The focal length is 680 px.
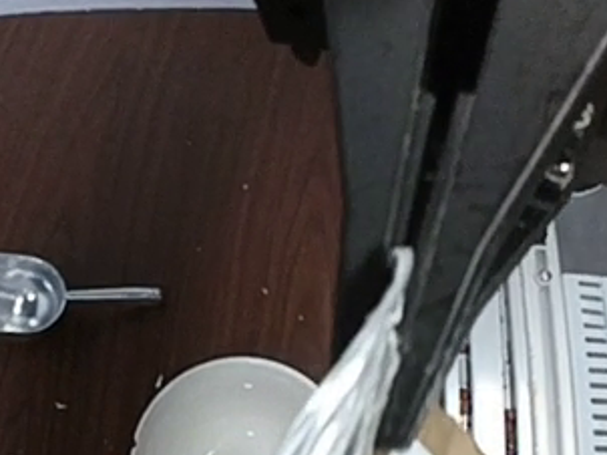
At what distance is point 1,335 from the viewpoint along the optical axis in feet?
1.450

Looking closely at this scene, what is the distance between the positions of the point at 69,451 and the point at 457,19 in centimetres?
37.5

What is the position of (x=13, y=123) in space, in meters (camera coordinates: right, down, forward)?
(-0.250, -0.093, 0.546)

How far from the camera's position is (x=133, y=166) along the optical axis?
517mm

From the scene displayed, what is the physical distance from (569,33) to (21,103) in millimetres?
553

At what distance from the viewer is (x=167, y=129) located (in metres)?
0.537

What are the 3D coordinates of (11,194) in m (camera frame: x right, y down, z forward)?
(-0.232, -0.030, 0.506)

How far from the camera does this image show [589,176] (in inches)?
5.74

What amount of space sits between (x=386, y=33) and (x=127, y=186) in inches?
16.88

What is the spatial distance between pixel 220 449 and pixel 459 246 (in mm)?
312

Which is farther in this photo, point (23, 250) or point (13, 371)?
point (23, 250)

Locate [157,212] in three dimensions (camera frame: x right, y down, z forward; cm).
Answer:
(-10.8, -1.2, 49.3)

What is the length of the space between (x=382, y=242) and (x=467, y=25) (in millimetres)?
46

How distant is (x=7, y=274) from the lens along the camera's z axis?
0.425 meters

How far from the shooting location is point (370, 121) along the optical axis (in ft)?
0.340

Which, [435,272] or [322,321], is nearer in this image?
[435,272]

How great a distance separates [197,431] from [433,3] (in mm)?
318

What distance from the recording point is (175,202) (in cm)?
49.9

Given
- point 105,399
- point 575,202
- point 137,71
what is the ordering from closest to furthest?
point 105,399
point 575,202
point 137,71

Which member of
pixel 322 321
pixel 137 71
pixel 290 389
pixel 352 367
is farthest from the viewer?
pixel 137 71

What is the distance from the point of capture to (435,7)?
0.105 meters

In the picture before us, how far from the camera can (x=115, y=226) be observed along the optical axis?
0.488 meters

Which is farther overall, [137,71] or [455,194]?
[137,71]
